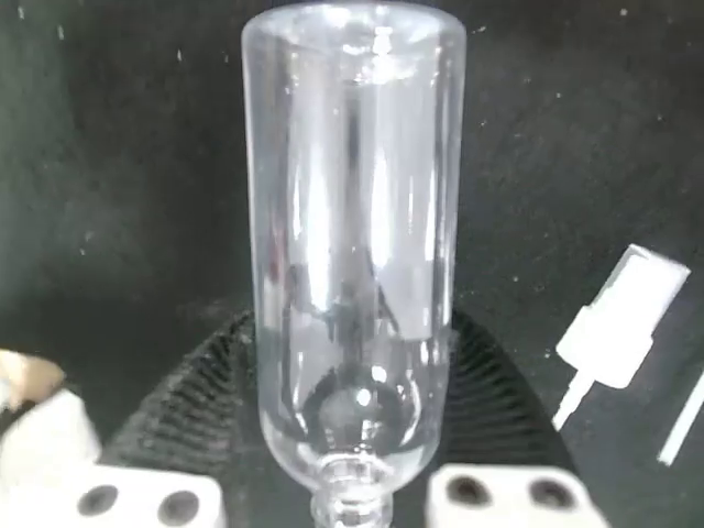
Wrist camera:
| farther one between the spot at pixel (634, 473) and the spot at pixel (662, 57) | spot at pixel (634, 473) |
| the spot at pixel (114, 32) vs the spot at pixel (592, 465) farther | spot at pixel (592, 465) |
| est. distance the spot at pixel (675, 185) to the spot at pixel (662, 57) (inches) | 1.5 |
